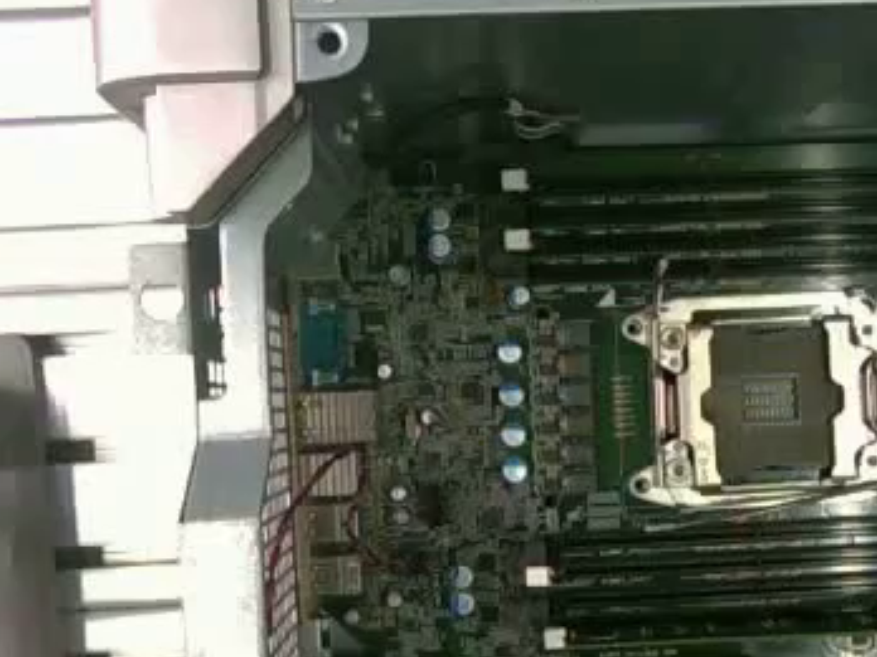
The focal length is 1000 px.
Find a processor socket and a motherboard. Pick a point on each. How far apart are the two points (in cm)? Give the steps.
Processor socket: pixel (767, 381), depth ≈ 35.1 cm
Motherboard: pixel (739, 461), depth ≈ 35.1 cm
Gap across the image ≈ 3.0 cm
Depth gap = 35.1 - 35.1 = 0.0 cm
Total distance = sqrt(gap across the image^2 + depth gap^2) = sqrt(3.0^2 + 0.0^2) = 3.0 cm
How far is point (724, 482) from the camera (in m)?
0.35
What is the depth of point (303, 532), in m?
0.33
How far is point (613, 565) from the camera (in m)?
0.35
